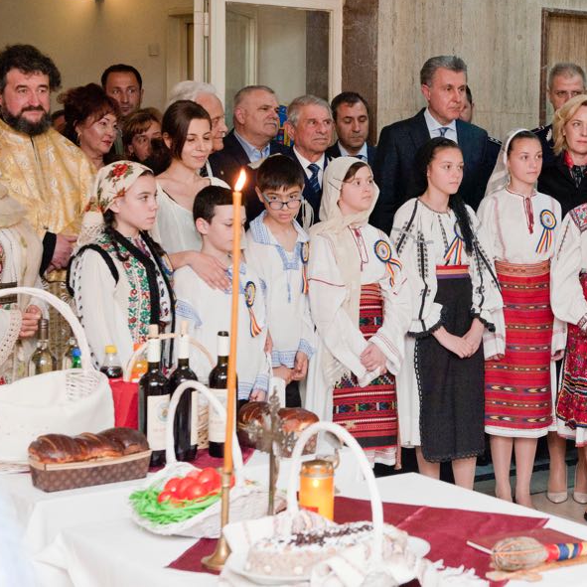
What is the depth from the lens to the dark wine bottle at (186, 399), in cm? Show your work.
Opposite edges: (183, 334), (181, 461)
Physical size across the view ≈ 32.5 cm
Apparent size = √((183 - 181)² + (461 - 334)²) = 127 px
Focal length ≈ 1150 px
Depth = focal length · physical size / apparent size = 1150 · 32.5 / 127 = 294.3 cm
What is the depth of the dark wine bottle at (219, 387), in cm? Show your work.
Opposite edges: (220, 331), (215, 456)
Physical size across the view ≈ 32.0 cm
Apparent size = √((220 - 215)² + (456 - 331)²) = 125 px
Depth = focal length · physical size / apparent size = 1150 · 32.0 / 125 = 294.4 cm
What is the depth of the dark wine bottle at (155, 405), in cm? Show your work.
Opposite edges: (157, 330), (150, 468)
Physical size across the view ≈ 34.7 cm
Apparent size = √((157 - 150)² + (468 - 330)²) = 138 px
Depth = focal length · physical size / apparent size = 1150 · 34.7 / 138 = 289.2 cm
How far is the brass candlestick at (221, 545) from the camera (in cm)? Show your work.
Opposite edges: (231, 469), (209, 572)
Physical size across the view ≈ 19.5 cm
Apparent size = √((231 - 209)² + (572 - 469)²) = 105 px
Depth = focal length · physical size / apparent size = 1150 · 19.5 / 105 = 213.6 cm
